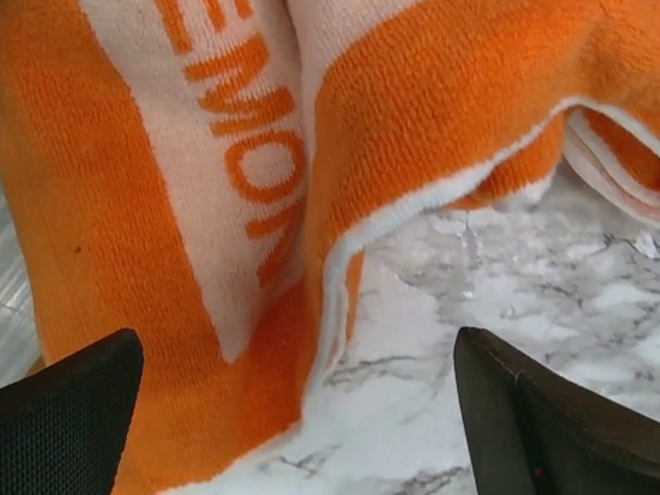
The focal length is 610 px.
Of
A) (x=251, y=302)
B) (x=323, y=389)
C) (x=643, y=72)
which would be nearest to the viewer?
(x=643, y=72)

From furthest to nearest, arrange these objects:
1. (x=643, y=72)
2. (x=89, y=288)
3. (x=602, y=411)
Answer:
(x=89, y=288) → (x=643, y=72) → (x=602, y=411)

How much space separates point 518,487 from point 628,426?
27mm

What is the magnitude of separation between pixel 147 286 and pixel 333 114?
0.272 ft

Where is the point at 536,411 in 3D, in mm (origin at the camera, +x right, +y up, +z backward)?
(33, -26, -97)

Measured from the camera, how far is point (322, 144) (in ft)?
0.50

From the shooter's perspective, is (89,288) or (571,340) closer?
(89,288)

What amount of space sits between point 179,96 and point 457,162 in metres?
0.10

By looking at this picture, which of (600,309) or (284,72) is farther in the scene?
(600,309)

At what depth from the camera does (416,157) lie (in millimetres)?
128

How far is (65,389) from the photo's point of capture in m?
0.10

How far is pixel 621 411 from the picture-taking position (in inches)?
3.68

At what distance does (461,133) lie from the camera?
0.13m

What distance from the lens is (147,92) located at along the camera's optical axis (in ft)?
0.60

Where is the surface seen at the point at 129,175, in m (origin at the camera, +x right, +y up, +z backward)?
(-0.061, 0.022, -0.185)

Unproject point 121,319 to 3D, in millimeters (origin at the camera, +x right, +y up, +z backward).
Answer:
(-64, -22, -186)

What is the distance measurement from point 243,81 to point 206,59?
0.01 metres

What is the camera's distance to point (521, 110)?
5.31 inches

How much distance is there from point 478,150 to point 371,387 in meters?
0.14

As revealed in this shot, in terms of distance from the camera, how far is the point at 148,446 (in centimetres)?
20.4

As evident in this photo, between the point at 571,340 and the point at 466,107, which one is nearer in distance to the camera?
the point at 466,107

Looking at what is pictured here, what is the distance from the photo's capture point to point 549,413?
92 millimetres

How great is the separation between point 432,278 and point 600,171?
0.07 meters
